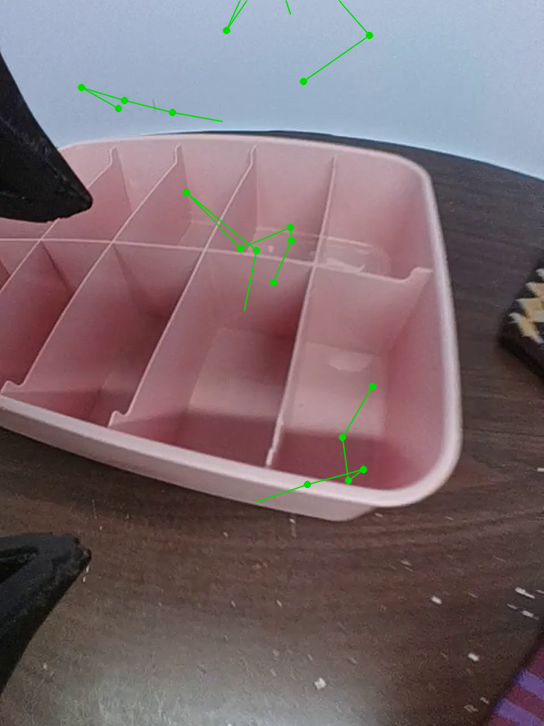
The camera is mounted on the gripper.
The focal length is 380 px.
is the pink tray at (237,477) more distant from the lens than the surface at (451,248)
No
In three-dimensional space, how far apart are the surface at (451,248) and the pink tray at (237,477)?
29.1 centimeters
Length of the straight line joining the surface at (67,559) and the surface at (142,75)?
56.9 centimeters
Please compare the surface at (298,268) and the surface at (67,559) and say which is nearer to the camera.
The surface at (67,559)
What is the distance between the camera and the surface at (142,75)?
40.0 centimeters
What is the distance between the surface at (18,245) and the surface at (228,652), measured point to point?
27.4 centimeters
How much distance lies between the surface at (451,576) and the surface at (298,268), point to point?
18.1 centimeters
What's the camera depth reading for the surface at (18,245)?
21.4 centimeters
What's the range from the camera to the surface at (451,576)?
16.4 centimeters
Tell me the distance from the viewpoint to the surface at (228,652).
15.0 centimeters
